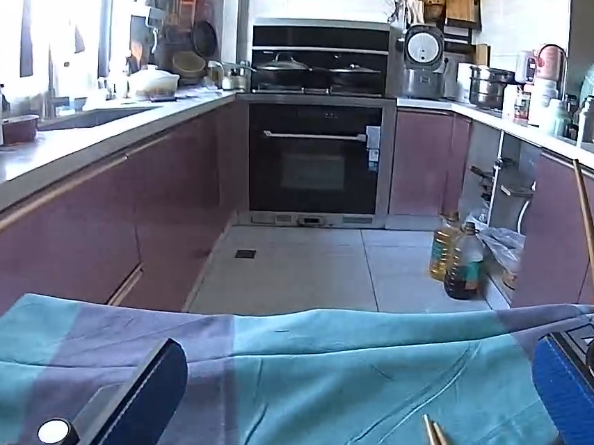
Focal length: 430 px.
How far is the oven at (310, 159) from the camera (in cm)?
254.0
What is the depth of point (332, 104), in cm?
237.3
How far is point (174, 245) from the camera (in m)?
1.43
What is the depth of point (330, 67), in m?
2.57
